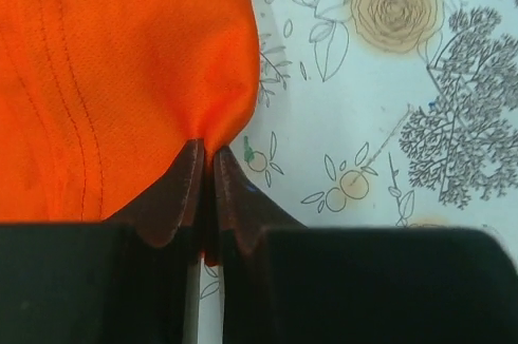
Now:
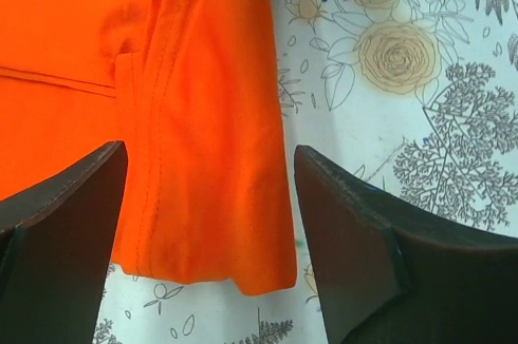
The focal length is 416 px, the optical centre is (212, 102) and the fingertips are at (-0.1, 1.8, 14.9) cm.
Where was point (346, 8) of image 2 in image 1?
out of view
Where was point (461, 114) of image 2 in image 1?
[467, 70]
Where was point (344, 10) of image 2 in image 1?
out of view
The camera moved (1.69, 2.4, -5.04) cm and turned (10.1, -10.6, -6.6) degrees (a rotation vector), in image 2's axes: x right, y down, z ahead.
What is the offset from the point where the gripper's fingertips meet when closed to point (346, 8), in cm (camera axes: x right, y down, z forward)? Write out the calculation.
Same point in image 1: out of view, so can't triangulate
Estimated depth ~ 22.2 cm
Right of the camera = (x - centre x) * depth / focal length = (346 - 212) * 22.2 / 416 = 7.2 cm
Down from the camera = (y - centre y) * depth / focal length = (8 - 102) * 22.2 / 416 = -5.0 cm
Offset = (right, down, depth) - fingertips = (7.2, -5.0, 22.2) - (-0.1, 1.8, 14.9) = (7.3, -6.8, 7.3) cm
If I closed now, would that point be between the fingertips? no
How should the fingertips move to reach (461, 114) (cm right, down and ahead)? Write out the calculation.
Same point in image 1: (467, 70)
Lens distortion: small
With the camera's turn undone = (467, 70) rotated by (-10.1, 10.6, 6.6) degrees = (589, 184)
Shift in x = 589 - 461 = 128 px
Pixels from centre = 589 - 212 = 377 px
Depth = (focal length * move right - pixels from centre * move ahead) / shift = (416 * 1.69 - 377 * (-5.04)) / 128 = (703.04 - (-1900.08)) / 128 = 2603.12 / 128 = 20.3 cm
Right of the camera = (x - centre x) * depth / focal length = (461 - 212) * 20.3 / 416 = 12.2 cm
Down from the camera = (y - centre y) * depth / focal length = (114 - 102) * 20.3 / 416 = 0.6 cm
Offset = (right, down, depth) - fingertips = (12.2, 0.6, 20.3) - (-0.1, 1.8, 14.9) = (12.3, -1.2, 5.4) cm
If I closed now, would that point be between the fingertips? no
